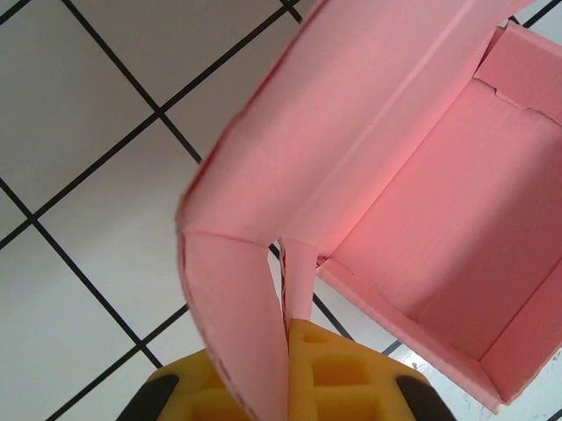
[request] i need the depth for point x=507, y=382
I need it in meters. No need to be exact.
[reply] Roughly 0.17m from the viewpoint.
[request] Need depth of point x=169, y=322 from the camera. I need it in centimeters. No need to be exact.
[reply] I'd estimate 21cm.
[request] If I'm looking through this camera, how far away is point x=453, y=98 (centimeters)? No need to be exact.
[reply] It's about 20cm away.
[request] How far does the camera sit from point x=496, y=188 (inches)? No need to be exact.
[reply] The camera is 8in from point x=496, y=188.
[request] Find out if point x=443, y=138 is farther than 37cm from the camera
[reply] no
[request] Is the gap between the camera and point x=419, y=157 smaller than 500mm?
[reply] yes
